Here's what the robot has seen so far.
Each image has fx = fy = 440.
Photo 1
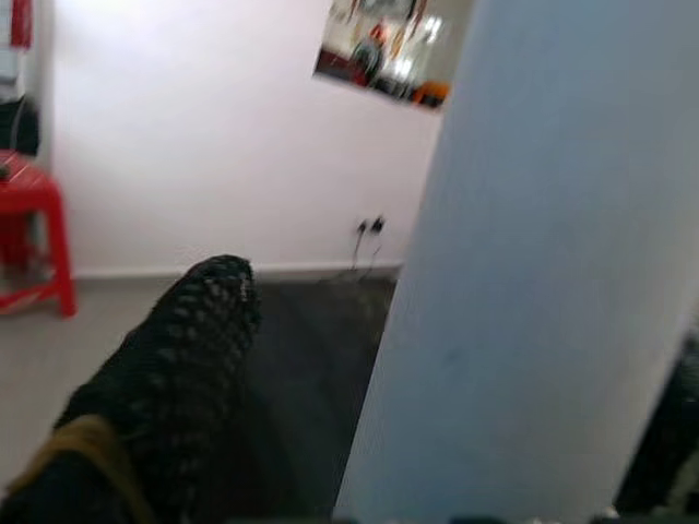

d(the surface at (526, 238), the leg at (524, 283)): 6 mm
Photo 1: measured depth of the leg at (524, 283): 60 mm
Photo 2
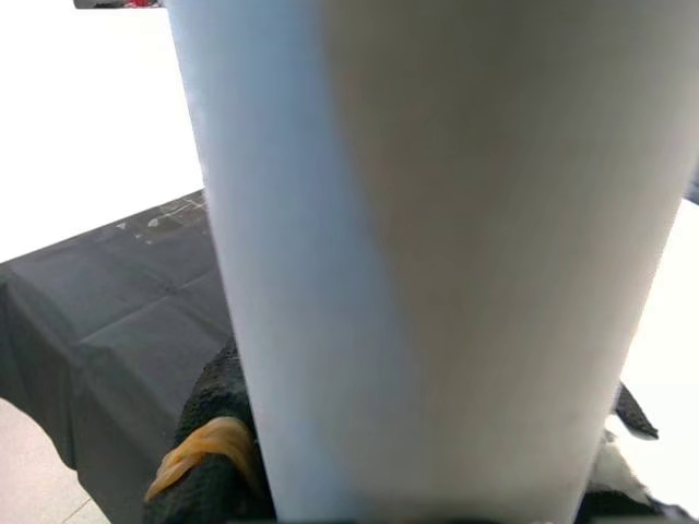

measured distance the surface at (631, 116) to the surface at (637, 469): 49 mm
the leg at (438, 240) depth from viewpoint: 43 mm
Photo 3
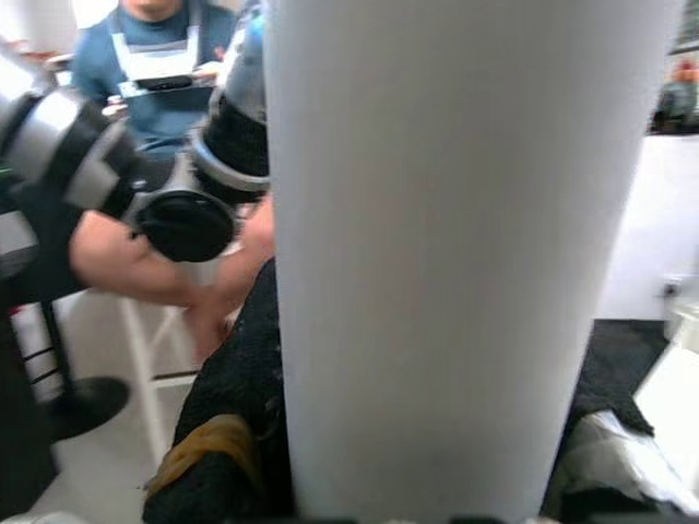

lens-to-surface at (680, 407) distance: 318 mm
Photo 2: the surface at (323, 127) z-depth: 41 mm
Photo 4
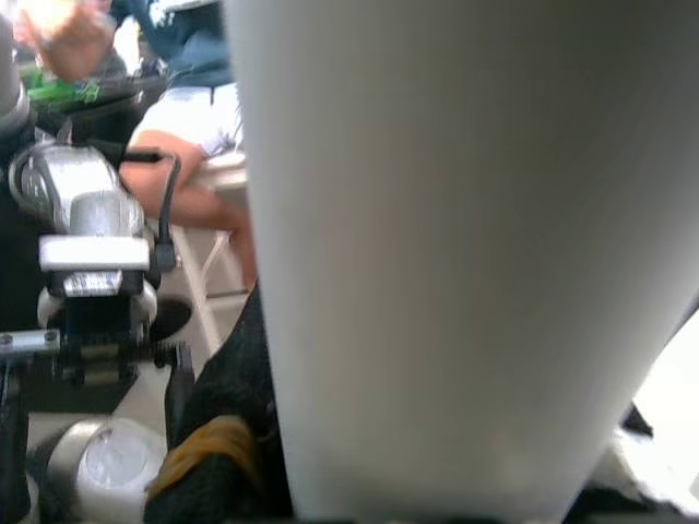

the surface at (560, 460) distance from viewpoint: 60 mm
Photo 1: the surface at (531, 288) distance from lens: 60 mm
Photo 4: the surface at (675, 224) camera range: 43 mm
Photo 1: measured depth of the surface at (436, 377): 67 mm
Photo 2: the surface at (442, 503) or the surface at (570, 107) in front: The surface at (570, 107)
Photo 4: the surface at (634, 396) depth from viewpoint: 60 mm
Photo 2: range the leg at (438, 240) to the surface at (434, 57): 16 mm
